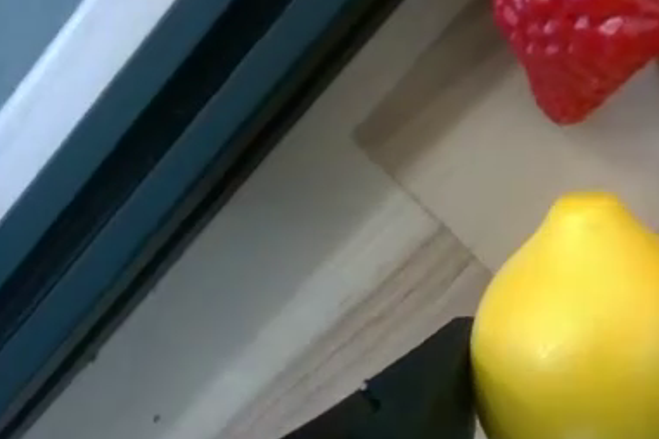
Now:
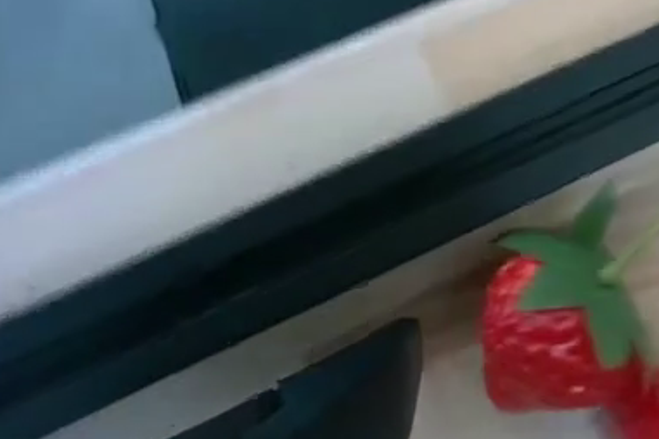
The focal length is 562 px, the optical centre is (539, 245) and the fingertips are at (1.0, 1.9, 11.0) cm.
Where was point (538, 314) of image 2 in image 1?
out of view
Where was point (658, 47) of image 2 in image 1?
out of view
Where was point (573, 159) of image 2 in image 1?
out of view
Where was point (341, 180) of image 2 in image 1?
out of view
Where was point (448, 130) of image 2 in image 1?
out of view
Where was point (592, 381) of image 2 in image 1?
[627, 6]
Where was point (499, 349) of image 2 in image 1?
[515, 22]
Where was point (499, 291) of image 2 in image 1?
out of view
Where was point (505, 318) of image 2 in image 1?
out of view
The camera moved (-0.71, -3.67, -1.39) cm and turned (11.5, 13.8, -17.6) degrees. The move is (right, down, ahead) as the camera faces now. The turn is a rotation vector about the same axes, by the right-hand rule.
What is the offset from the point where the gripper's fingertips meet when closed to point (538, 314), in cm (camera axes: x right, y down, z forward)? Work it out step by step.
In image 1: out of view, so can't triangulate
Depth ~ 9.9 cm
Right of the camera = (x - centre x) * depth / focal length = (538 - 539) * 9.9 / 562 = 0.0 cm
Down from the camera = (y - centre y) * depth / focal length = (314 - 245) * 9.9 / 562 = 1.2 cm
Offset = (right, down, depth) - fingertips = (0.0, 1.2, 9.9) - (1.0, 1.9, 11.0) = (-1.0, -0.7, -1.1) cm
Would closing now pinch that exact spot? maybe
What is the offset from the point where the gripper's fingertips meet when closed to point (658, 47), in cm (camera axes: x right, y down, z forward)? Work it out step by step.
In image 1: out of view, so can't triangulate
Depth ~ 10.4 cm
Right of the camera = (x - centre x) * depth / focal length = (658 - 539) * 10.4 / 562 = 2.2 cm
Down from the camera = (y - centre y) * depth / focal length = (47 - 245) * 10.4 / 562 = -3.7 cm
Offset = (right, down, depth) - fingertips = (2.2, -3.7, 10.4) - (1.0, 1.9, 11.0) = (1.2, -5.6, -0.6) cm
Would closing now pinch that exact spot? no
